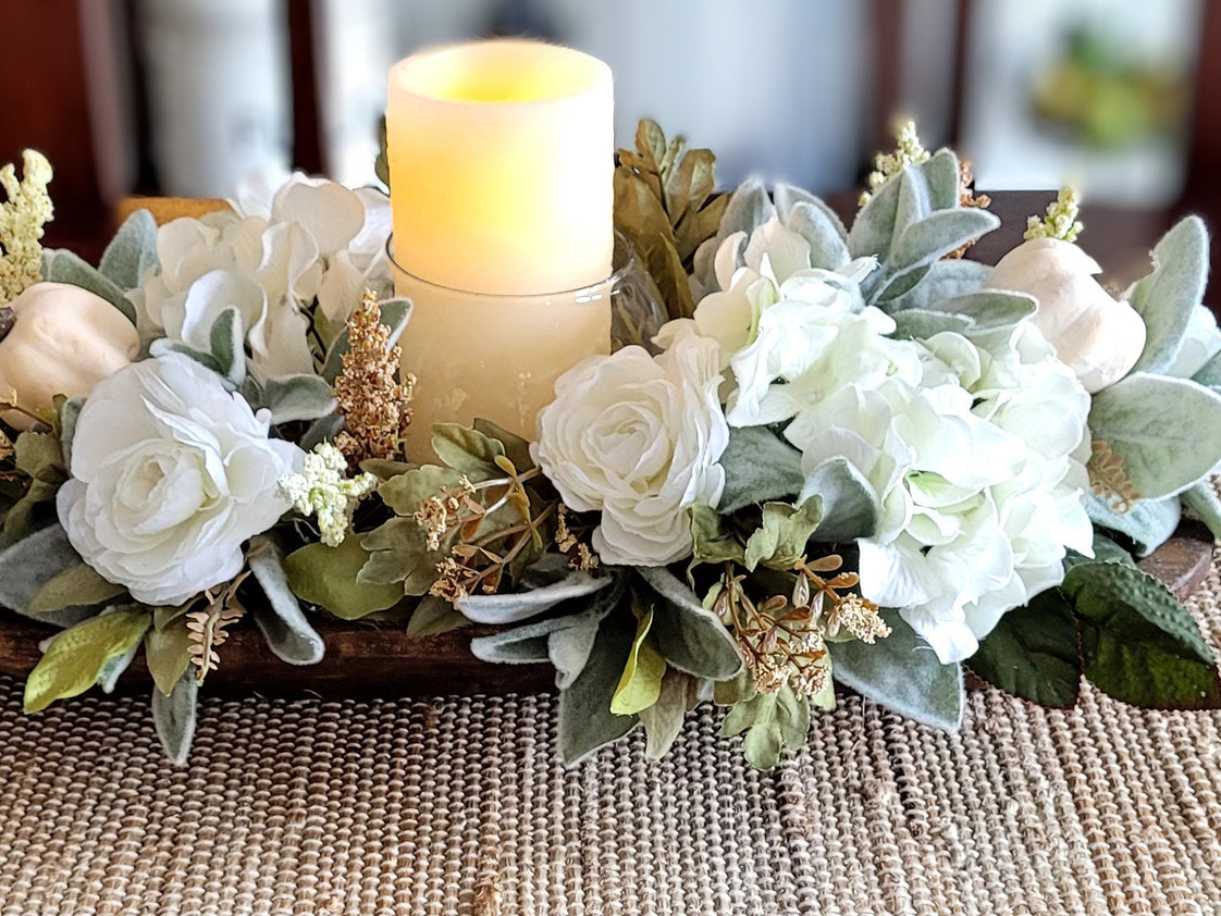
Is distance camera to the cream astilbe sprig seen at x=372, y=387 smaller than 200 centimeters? Yep
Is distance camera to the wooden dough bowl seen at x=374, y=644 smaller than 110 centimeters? Yep
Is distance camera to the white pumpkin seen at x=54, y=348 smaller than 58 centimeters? Nope
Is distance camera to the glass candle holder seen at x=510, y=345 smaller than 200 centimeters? Yep
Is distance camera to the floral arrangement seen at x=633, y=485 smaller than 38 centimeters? Nope
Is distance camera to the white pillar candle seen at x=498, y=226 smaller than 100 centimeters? Yep
